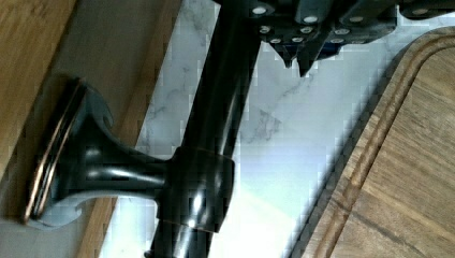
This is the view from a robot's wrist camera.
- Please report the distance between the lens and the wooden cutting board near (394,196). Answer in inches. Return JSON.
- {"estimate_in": 8}
